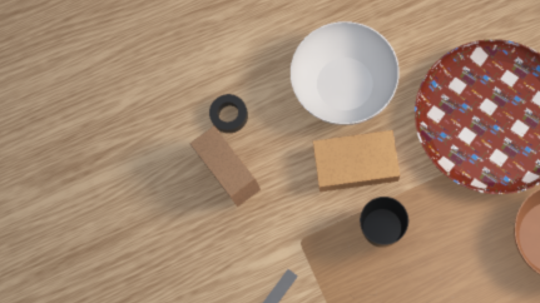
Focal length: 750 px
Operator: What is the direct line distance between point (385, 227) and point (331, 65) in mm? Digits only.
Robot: 268
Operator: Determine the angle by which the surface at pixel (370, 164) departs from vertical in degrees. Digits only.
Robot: 90
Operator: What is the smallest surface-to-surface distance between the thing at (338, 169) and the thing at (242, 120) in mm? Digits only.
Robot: 112
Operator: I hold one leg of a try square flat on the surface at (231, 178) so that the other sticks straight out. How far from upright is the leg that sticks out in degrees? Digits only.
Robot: 0
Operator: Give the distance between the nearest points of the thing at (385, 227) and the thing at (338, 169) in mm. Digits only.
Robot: 35
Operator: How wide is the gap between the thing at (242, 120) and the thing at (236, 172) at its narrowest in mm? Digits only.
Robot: 12
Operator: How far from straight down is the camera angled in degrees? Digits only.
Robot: 16
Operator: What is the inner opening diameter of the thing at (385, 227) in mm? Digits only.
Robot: 67
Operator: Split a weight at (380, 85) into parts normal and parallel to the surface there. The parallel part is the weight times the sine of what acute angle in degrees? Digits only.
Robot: 38
